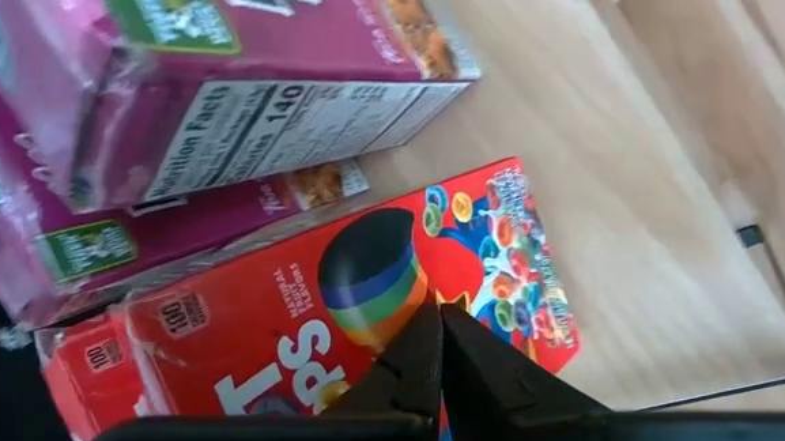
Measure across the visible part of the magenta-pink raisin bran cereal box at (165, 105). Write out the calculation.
True size ≈ 12.0 cm
Opposite edges: (11, 105), (445, 105)
Apparent size = 445 - 11 = 434 px
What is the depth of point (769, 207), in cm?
24.1
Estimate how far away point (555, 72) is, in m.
0.145
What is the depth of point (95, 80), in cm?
6.6
